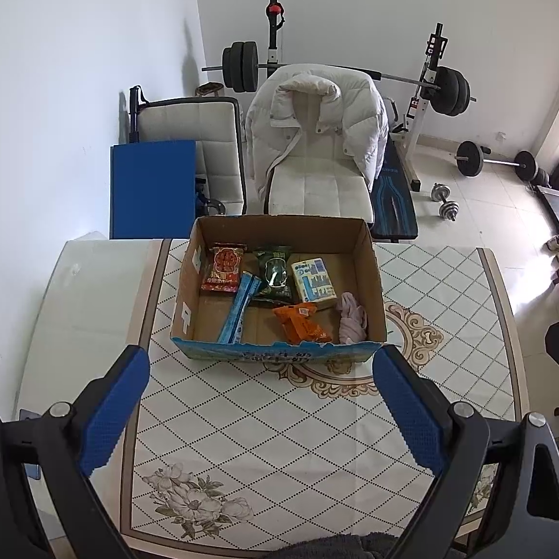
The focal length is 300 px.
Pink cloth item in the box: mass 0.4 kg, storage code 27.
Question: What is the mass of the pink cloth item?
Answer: 0.4 kg

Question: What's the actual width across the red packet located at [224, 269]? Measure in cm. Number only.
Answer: 5.8

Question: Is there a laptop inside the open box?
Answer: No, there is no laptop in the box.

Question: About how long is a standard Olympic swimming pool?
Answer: 50 metres

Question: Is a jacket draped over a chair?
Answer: Yes, a white one.

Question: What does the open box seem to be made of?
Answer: It seems to be made of cardboard.

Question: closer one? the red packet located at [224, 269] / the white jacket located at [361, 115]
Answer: red packet

